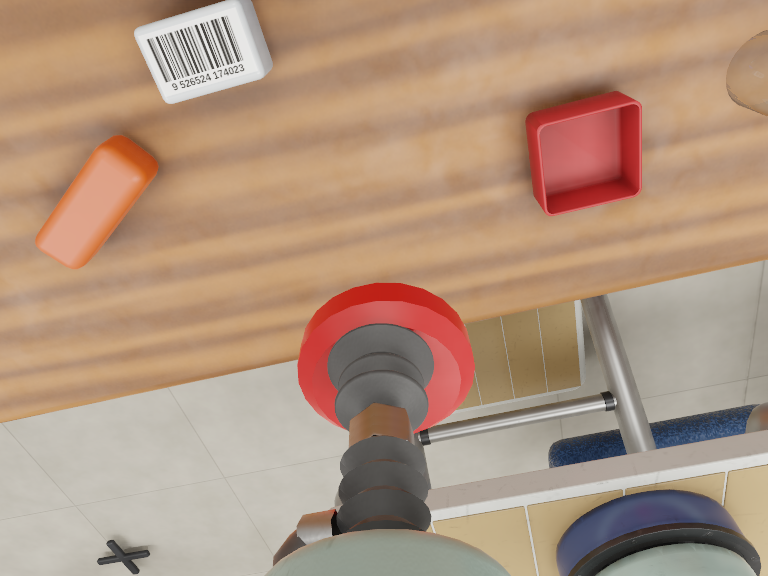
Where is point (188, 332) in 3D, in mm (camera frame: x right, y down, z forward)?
(-230, 52, 622)

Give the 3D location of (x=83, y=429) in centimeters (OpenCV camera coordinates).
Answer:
(-100.8, 47.5, 177.2)

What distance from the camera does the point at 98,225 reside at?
0.495 metres

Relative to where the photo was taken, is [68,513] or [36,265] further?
[68,513]

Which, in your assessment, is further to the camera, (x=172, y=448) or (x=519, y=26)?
(x=172, y=448)

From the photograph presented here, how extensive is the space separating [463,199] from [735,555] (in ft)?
1.286

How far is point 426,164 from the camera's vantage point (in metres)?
0.520

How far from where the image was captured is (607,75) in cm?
47.9

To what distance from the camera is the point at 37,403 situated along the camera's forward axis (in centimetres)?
67.7

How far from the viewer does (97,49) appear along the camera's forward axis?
0.462m

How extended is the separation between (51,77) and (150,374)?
34.7 centimetres

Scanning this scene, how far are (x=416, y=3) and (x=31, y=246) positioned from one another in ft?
1.512

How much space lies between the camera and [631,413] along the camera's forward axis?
0.968 metres

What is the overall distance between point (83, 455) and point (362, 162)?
1.814m

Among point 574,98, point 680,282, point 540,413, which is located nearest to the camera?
point 574,98

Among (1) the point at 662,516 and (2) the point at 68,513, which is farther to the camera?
(2) the point at 68,513

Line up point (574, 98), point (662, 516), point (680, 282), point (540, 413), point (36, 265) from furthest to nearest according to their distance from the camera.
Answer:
point (680, 282)
point (540, 413)
point (36, 265)
point (574, 98)
point (662, 516)

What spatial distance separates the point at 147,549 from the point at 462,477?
1.307 metres

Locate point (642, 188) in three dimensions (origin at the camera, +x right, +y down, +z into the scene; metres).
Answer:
(0.262, -0.101, 0.536)

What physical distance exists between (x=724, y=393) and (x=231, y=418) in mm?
1624

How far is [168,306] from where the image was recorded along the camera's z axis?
0.603 metres

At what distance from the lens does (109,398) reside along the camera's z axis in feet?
2.223

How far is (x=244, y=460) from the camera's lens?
1864mm
